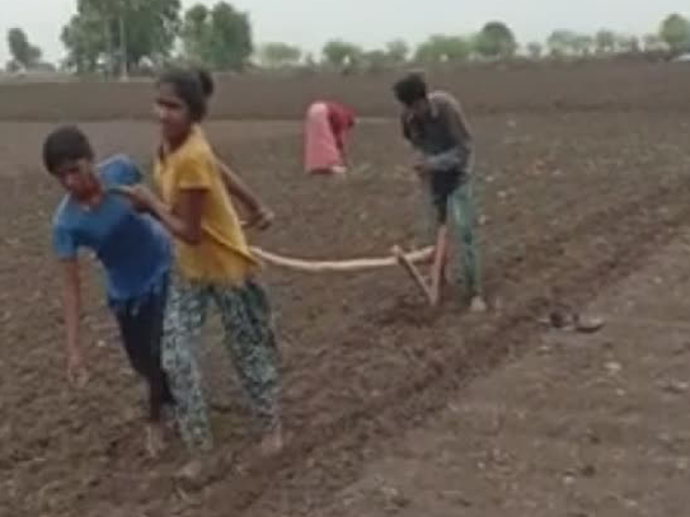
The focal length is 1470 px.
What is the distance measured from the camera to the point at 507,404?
6.86 meters

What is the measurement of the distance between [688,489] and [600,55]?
68.9 meters

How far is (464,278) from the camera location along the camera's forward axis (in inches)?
358

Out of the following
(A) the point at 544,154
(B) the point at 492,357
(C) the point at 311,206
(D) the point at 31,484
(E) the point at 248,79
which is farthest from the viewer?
(E) the point at 248,79

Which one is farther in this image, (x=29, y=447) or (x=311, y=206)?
(x=311, y=206)

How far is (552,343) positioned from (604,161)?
11024mm

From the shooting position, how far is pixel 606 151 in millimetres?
20476

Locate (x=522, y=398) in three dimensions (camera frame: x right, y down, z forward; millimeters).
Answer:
(840, 660, 6960)

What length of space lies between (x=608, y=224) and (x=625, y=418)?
616cm

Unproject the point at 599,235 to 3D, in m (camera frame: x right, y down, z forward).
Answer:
(2.05, -0.18, 11.90)

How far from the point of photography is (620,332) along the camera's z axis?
27.4 ft

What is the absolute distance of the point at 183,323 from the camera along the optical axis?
5752 mm

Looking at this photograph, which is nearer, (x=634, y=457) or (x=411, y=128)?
(x=634, y=457)

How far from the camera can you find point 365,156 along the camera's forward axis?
68.8ft

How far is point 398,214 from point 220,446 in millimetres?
7663

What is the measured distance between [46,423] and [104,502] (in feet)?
4.14

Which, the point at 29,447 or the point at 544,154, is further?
the point at 544,154

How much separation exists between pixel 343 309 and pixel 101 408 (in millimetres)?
2548

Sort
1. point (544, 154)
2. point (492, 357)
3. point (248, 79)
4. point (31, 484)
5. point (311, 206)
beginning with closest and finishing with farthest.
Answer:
point (31, 484), point (492, 357), point (311, 206), point (544, 154), point (248, 79)

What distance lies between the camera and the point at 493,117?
31244 millimetres

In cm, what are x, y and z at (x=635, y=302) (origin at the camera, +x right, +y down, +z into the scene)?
(181, 28, 918)

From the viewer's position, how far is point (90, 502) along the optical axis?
553 centimetres

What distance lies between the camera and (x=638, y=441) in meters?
6.23
